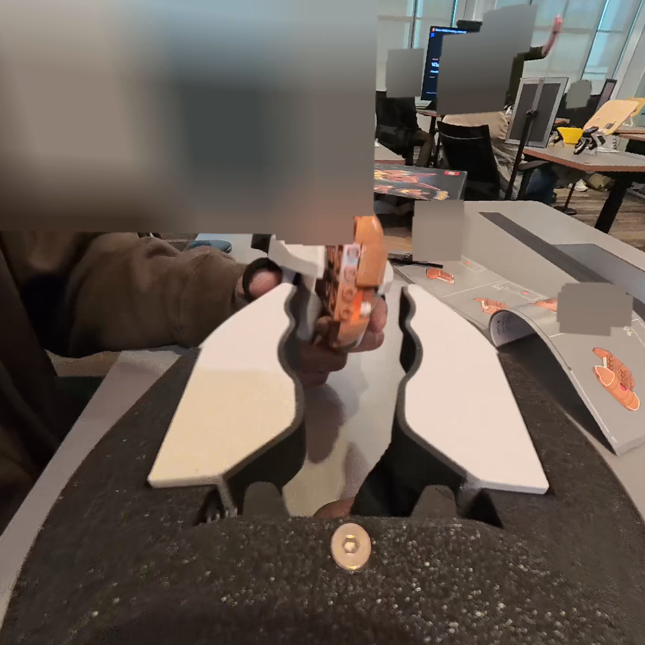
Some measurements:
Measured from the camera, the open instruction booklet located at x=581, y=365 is 268 mm away.
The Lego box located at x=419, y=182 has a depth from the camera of 613 mm.
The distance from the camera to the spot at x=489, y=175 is 1811 mm.
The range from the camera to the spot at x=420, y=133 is 3552 mm.
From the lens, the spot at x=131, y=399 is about 298 mm away.
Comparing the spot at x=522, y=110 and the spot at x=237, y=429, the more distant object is the spot at x=522, y=110.
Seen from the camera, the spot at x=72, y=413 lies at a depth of 346 mm.
